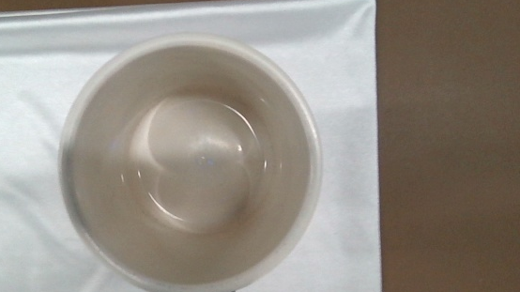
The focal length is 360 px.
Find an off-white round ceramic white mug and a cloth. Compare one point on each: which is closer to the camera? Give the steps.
Off-white round ceramic white mug: at (189, 156), depth ≈ 20.4 cm
Cloth: at (7, 270), depth ≈ 36.2 cm
Depths: 20.4 < 36.2
Closer: off-white round ceramic white mug
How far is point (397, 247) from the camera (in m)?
0.33
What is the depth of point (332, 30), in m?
0.33
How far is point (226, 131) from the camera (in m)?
0.20
